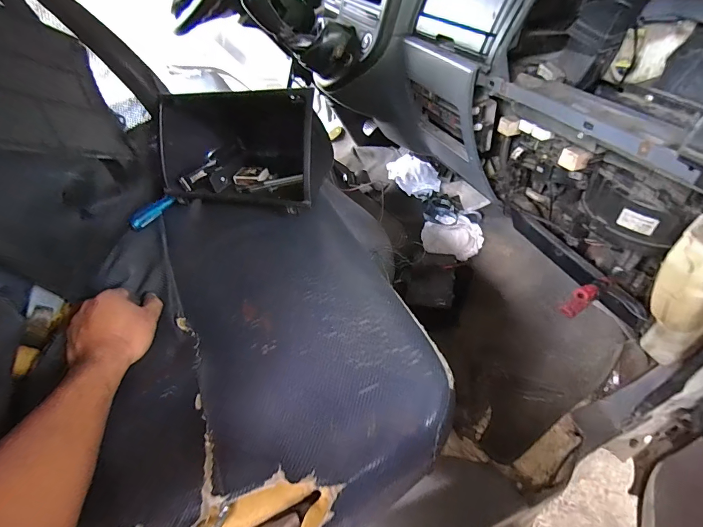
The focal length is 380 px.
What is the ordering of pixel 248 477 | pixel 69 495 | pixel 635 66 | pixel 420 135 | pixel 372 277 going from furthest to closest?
pixel 420 135, pixel 635 66, pixel 372 277, pixel 248 477, pixel 69 495

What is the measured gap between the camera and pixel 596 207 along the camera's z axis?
2.196 ft

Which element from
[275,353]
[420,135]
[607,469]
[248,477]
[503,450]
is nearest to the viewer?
[248,477]

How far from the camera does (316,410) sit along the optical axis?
0.408m

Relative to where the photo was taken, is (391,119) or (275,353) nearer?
(275,353)

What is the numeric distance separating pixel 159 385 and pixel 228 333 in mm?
101

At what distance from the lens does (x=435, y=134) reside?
85.7cm

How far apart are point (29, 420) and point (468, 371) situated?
28.20 inches

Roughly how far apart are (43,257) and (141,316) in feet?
0.701

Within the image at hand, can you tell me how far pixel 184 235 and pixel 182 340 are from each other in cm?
22.2

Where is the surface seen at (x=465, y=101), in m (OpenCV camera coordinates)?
(0.191, -0.270, 0.642)

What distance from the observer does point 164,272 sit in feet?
1.958

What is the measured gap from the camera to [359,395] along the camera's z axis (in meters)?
0.408

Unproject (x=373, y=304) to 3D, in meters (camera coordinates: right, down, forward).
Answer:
(0.029, 0.054, 0.493)

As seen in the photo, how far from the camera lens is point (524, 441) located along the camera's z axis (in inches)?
28.96

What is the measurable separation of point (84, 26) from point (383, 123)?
2.308 feet

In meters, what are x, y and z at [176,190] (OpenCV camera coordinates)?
(-0.315, -0.131, 0.669)

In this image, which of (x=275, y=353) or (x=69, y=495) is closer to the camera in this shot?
(x=69, y=495)

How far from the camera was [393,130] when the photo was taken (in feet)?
3.432

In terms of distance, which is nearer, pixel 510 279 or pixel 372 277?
pixel 372 277

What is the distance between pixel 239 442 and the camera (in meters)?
0.400

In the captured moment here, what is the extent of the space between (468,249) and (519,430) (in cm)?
47.3

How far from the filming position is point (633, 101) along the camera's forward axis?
1.804 feet
